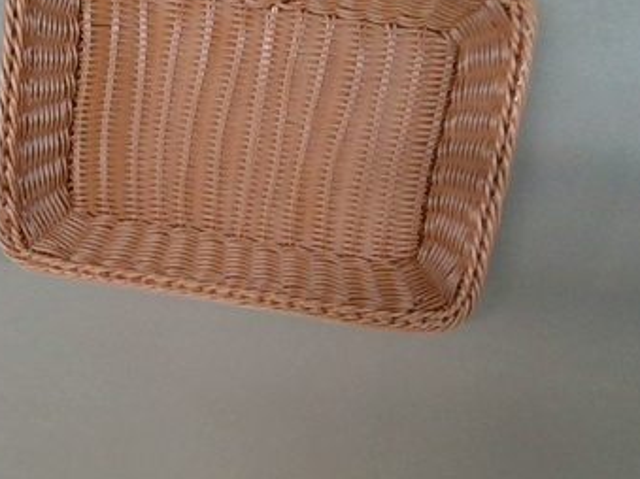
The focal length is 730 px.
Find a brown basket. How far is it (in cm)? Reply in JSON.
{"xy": [259, 119], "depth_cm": 54.4}
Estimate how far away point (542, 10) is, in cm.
51.8
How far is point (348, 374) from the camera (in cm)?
58.6
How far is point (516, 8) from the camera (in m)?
0.460
